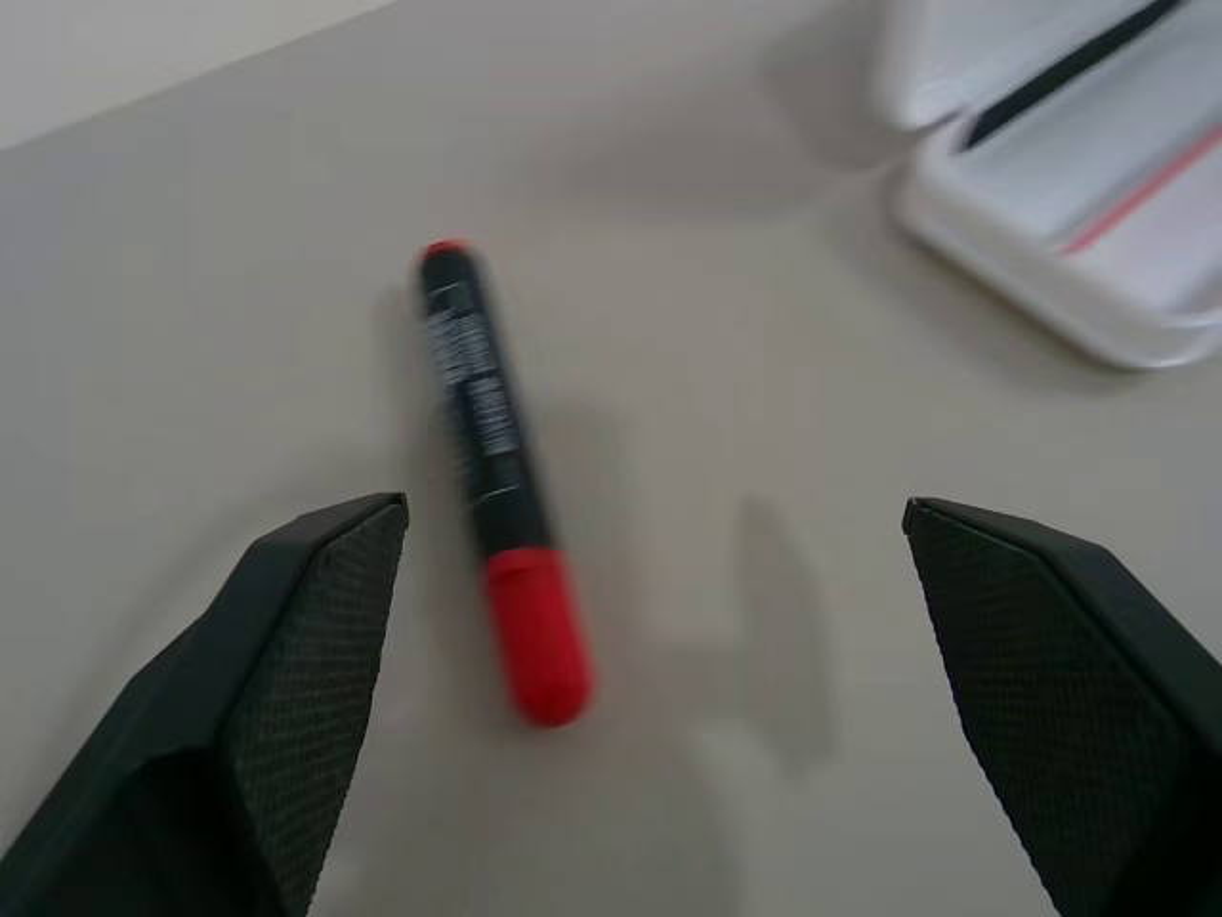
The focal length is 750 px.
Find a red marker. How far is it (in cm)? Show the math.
Location: (501, 480)
Edge pixels: (462, 492), (533, 476)
Size in the image = √((533 − 462)² + (492 − 476)²) = 73 px
Actual size ≈ 1.5 cm
Distance from the camera = focal length × actual size ÷ size in the image = 750 × 1.5 ÷ 73 = 15.4 cm
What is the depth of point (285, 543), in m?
0.07
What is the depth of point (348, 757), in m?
0.08
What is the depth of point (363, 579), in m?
0.09
